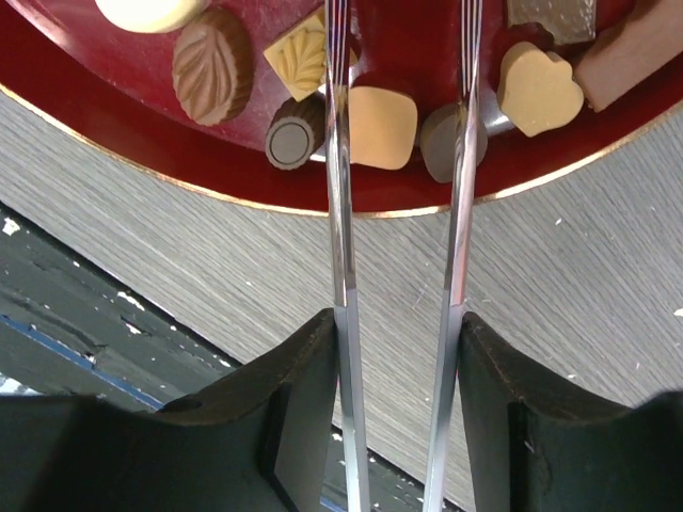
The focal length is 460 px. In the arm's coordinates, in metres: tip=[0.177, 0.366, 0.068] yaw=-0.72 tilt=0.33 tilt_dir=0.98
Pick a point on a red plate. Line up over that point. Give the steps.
Red plate: at (79, 68)
Where the gripper would land: (403, 234)
Offset right in the image: about -0.112 m
Offset up in the image: about 0.068 m
Image right, in the arm's axes = (cos(yaw), sin(yaw)) = (cos(-0.72), sin(-0.72)) = (0.752, -0.659)
Image up, in the arm's axes = (-sin(yaw), cos(yaw)) = (0.659, 0.752)
Move = offset right * image right + offset up * image up = -0.112 * (0.752, -0.659) + 0.068 * (0.659, 0.752) = (-0.039, 0.125) m
Goal = tip + move = (0.177, 0.366) + (-0.039, 0.125) = (0.138, 0.491) m
Length of the move = sqrt((-0.039)^2 + 0.125^2) = 0.131 m
Lined up already (within 0.02 m)? 0.131 >= 0.02, so no
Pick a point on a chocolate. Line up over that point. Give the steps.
Chocolate: at (213, 53)
Where the gripper would land: (403, 234)
Offset right in the image: about -0.057 m
Offset up in the image: about 0.075 m
Image right, in the arm's axes = (cos(yaw), sin(yaw)) = (cos(-0.72), sin(-0.72)) = (0.752, -0.659)
Image up, in the arm's axes = (-sin(yaw), cos(yaw)) = (0.659, 0.752)
Move = offset right * image right + offset up * image up = -0.057 * (0.752, -0.659) + 0.075 * (0.659, 0.752) = (0.007, 0.094) m
Goal = tip + move = (0.177, 0.366) + (0.007, 0.094) = (0.184, 0.460) m
Length of the move = sqrt(0.007^2 + 0.094^2) = 0.094 m
Lined up already (within 0.02 m)? 0.094 >= 0.02, so no
